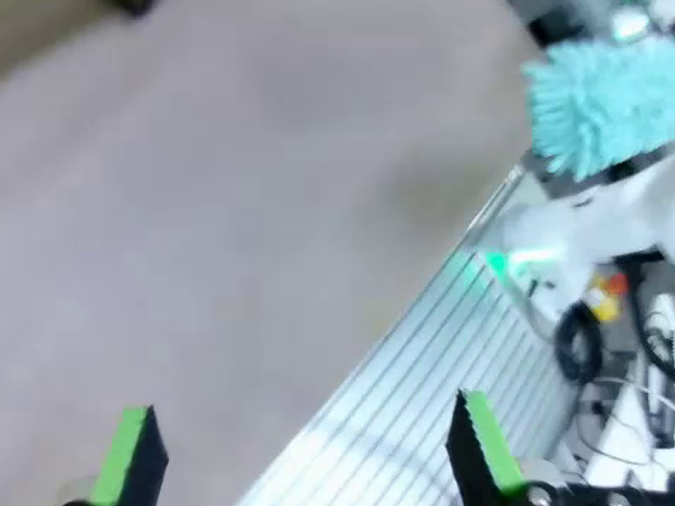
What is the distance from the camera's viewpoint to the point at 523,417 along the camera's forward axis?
0.825 meters

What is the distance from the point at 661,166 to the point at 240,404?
0.671m

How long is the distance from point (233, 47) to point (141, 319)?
0.294 metres

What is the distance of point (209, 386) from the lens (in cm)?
41.2

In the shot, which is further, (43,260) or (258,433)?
(258,433)

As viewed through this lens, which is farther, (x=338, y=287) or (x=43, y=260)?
(x=338, y=287)

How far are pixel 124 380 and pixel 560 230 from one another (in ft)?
2.186

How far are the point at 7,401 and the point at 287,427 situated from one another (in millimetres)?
242

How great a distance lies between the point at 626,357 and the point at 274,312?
804 millimetres

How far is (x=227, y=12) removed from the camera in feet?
1.662

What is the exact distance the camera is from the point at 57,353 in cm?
35.0

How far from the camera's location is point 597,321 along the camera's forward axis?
927 millimetres

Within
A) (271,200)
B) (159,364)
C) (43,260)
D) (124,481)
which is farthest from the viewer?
(271,200)

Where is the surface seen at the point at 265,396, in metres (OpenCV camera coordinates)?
(-0.062, 0.126, 0.437)

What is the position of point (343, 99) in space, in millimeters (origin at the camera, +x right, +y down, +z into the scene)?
(8, -172, 560)

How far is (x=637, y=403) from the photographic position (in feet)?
2.822

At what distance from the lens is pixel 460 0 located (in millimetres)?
740

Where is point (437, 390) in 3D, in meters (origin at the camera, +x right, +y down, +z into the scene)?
(0.149, 0.200, 0.728)

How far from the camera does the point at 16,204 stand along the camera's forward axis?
0.356 metres

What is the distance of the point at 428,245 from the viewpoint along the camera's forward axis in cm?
57.9

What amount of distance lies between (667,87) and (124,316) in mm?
515

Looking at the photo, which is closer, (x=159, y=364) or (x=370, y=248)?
(x=159, y=364)

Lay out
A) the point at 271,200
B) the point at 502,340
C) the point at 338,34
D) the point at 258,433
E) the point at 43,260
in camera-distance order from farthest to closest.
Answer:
the point at 502,340 → the point at 338,34 → the point at 271,200 → the point at 258,433 → the point at 43,260
